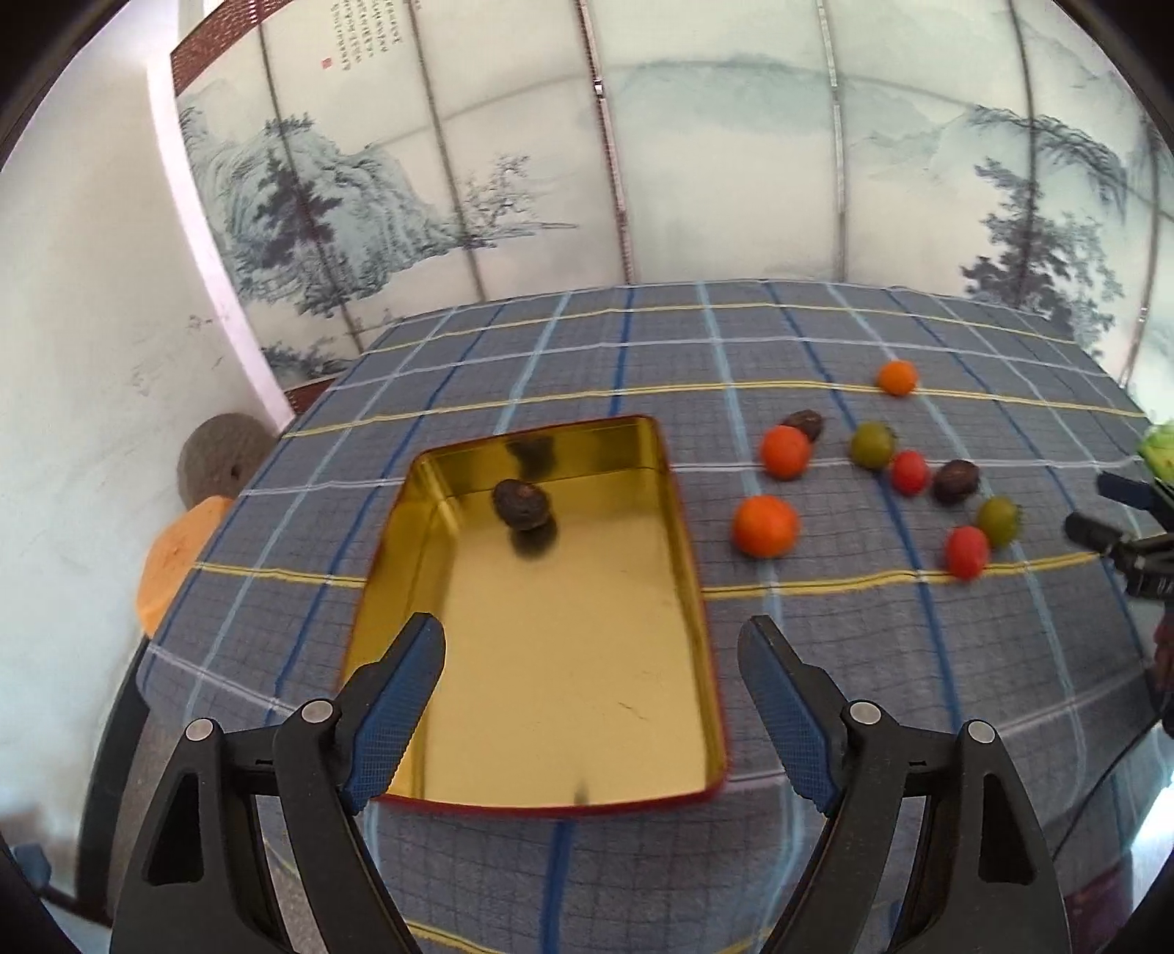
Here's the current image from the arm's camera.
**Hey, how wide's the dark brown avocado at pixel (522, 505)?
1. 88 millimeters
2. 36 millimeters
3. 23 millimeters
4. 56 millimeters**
2. 36 millimeters

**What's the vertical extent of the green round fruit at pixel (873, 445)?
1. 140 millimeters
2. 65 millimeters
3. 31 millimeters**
3. 31 millimeters

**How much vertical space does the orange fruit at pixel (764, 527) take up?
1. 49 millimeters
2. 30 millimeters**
2. 30 millimeters

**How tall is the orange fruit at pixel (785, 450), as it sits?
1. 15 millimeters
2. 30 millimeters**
2. 30 millimeters

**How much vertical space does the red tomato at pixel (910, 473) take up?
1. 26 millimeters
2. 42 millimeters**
1. 26 millimeters

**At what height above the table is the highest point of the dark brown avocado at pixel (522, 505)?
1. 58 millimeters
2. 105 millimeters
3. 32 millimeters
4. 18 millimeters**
3. 32 millimeters

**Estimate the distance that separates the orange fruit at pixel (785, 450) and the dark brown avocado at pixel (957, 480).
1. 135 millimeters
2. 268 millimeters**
1. 135 millimeters

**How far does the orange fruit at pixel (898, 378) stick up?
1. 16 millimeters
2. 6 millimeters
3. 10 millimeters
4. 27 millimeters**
4. 27 millimeters

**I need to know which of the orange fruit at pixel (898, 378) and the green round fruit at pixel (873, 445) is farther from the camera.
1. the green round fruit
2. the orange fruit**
2. the orange fruit

